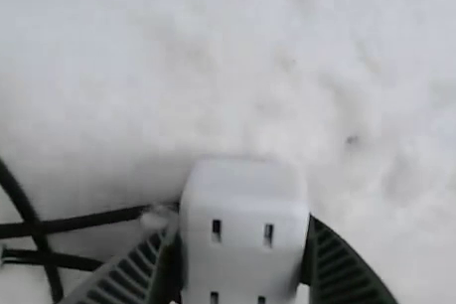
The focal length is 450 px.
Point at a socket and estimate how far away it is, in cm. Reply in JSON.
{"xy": [242, 261], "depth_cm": 11.7}
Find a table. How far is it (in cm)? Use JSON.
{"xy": [352, 33], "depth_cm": 11.9}
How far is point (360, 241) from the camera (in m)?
0.148
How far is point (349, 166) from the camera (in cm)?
13.4
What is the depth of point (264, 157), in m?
0.132
